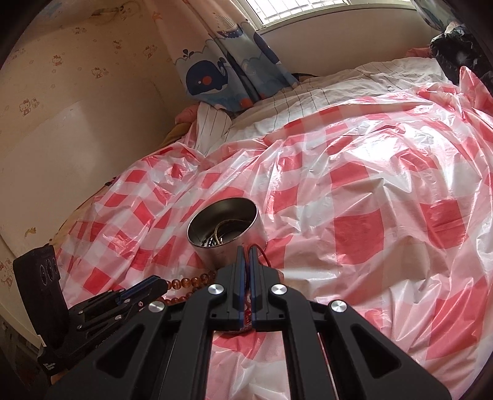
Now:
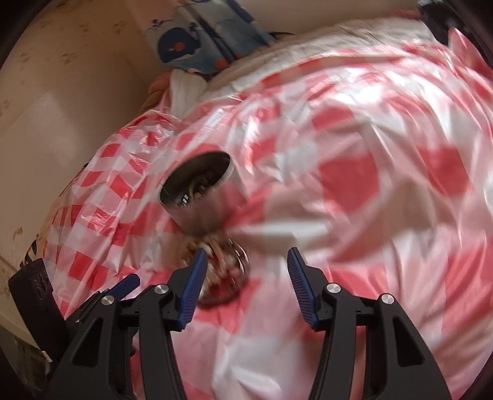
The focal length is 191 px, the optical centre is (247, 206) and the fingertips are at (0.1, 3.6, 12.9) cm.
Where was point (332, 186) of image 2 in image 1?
[343, 239]
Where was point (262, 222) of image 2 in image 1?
[280, 268]
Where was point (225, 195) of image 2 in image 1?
[248, 240]
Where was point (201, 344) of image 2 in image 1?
[219, 366]
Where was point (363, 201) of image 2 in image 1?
[368, 254]
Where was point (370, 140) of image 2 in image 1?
[379, 198]
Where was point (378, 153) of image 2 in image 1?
[385, 211]
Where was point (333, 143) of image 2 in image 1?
[347, 199]
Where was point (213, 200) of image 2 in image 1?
[238, 244]
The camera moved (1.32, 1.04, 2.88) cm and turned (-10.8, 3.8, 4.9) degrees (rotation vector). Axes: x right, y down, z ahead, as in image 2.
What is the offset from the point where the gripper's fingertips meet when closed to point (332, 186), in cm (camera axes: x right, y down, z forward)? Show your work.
Match in image 1: (343, 239)
Lens distortion: too large to triangulate
Depth ≈ 15.8 cm
Right of the camera ≈ 7.6 cm
Down from the camera ≈ -1.9 cm
Offset = (right, down, depth) − fingertips = (7.6, -1.9, 15.8) − (0.1, 3.6, 12.9) = (7.5, -5.5, 2.9) cm
If I closed now, would that point be between the fingertips? no
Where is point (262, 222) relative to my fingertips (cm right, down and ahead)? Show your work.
Match in image 1: (280, 268)
Lens distortion: small
Without the rotation = (280, 268) rotated by (10.8, -3.8, -4.9) degrees = (269, 227)
Shift in x = 269 − 262 = 7 px, too small to triangulate
Depth ≈ 17.8 cm
Right of the camera = (x − centre x) × depth / focal length = (262 − 247) × 17.8 / 191 = 1.4 cm
Down from the camera = (y − centre y) × depth / focal length = (222 − 206) × 17.8 / 191 = 1.5 cm
Offset = (right, down, depth) − fingertips = (1.4, 1.5, 17.8) − (0.1, 3.6, 12.9) = (1.3, -2.1, 4.9) cm
If I closed now, would that point be between the fingertips? no
